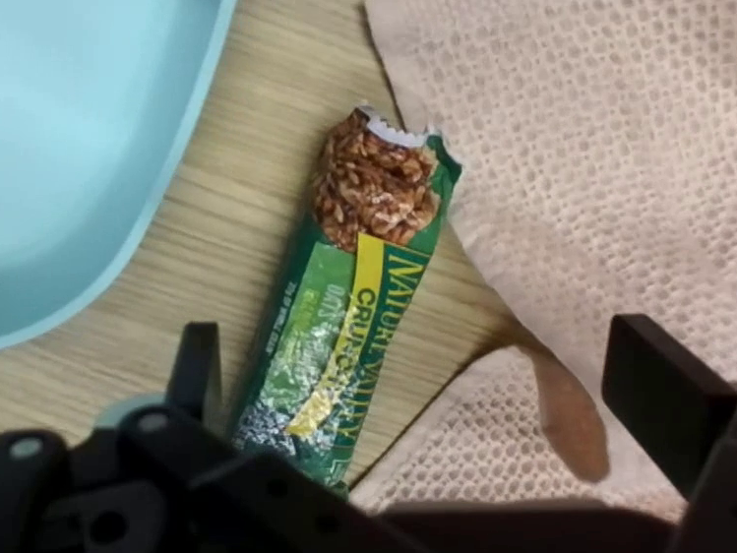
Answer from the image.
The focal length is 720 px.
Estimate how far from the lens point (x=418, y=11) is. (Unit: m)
0.213 m
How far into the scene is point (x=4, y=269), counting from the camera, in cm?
20.7 cm
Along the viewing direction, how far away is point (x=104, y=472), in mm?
106 mm
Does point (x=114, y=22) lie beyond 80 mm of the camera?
yep
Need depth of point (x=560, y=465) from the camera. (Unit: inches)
10.7 in
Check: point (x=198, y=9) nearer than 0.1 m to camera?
nope
